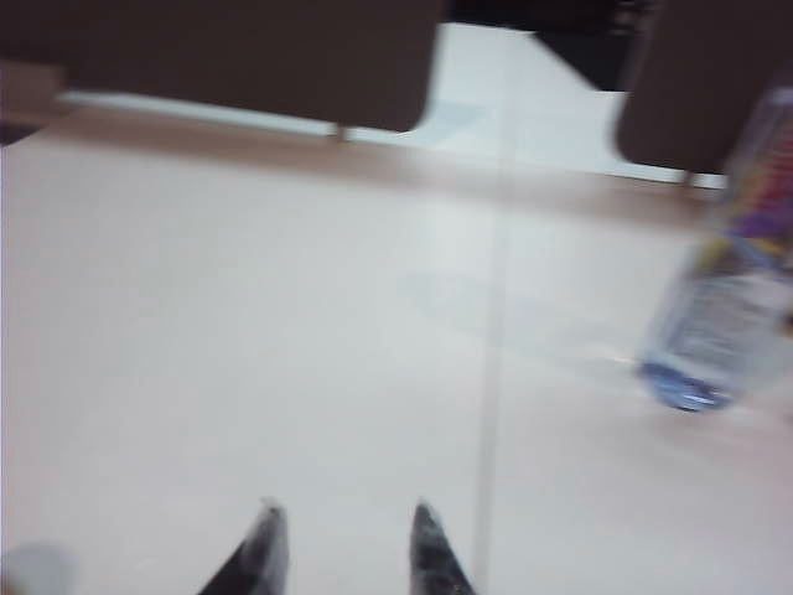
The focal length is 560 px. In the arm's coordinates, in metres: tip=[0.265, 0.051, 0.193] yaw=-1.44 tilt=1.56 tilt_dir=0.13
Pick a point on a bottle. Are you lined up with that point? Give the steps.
Bottle: at (719, 311)
Going straight down, the gripper lands: below the picture
Gap right in the picture ~ 0.194 m
Gap up in the picture ~ 0.214 m
Picture right, in the arm's axes = (cos(yaw), sin(yaw)) = (cos(-1.44), sin(-1.44)) = (0.130, -0.991)
Picture up, in the arm's axes = (-sin(yaw), cos(yaw)) = (0.991, 0.130)
Move = gap right * picture right + gap up * picture up = 0.194 * (0.130, -0.991) + 0.214 * (0.991, 0.130) = (0.237, -0.164) m
New position = tip + move = (0.265, 0.051) + (0.237, -0.164) = (0.502, -0.113) m
Length of the move = sqrt(0.237**2 + (-0.164)**2) = 0.288 m
Lined up (within 0.02 m)? 0.288 >= 0.02, so no
